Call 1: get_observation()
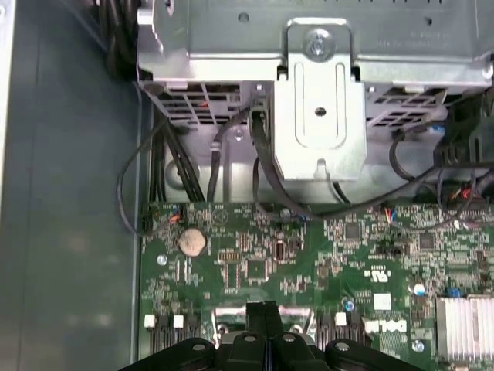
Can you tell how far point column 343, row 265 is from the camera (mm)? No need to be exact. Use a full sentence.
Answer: Point column 343, row 265 has a depth from the camera of 235mm.
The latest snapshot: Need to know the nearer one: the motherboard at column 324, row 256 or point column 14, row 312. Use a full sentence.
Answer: Looking at the motherboard at column 324, row 256 and point column 14, row 312, the camera sits closer to point column 14, row 312.
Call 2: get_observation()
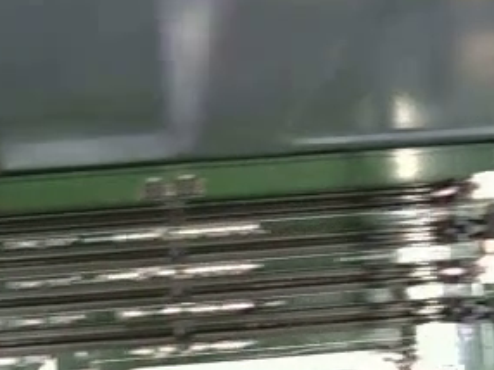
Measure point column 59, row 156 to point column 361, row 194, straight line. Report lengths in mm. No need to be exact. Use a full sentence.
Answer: Taking depth into account, point column 59, row 156 and point column 361, row 194 are 79mm apart.
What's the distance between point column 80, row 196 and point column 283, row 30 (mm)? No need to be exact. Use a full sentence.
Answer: From point column 80, row 196 to point column 283, row 30 it is 93mm.
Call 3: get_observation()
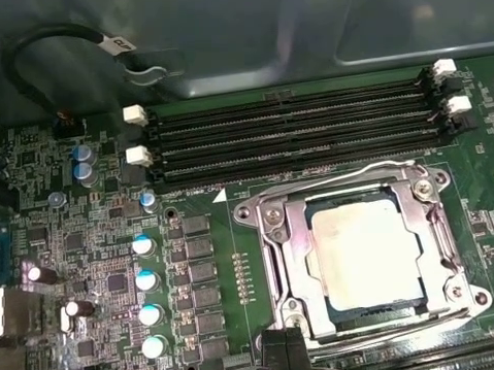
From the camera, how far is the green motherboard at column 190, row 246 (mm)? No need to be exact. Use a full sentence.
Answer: The estimated depth of the green motherboard at column 190, row 246 from the camera is 173mm.
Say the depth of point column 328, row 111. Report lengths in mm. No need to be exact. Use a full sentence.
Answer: Point column 328, row 111 lies at roughly 199mm from the camera.
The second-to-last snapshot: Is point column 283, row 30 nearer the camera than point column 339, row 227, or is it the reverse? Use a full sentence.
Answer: Comparing point column 283, row 30 and point column 339, row 227, the smaller distance from the camera belongs to point column 283, row 30.
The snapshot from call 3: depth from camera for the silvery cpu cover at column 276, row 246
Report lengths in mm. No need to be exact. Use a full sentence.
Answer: The depth of the silvery cpu cover at column 276, row 246 is 175mm.
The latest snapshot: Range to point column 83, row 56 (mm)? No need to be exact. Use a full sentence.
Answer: The camera sees point column 83, row 56 at a depth of 164mm.
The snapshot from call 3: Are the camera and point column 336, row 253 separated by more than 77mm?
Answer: yes
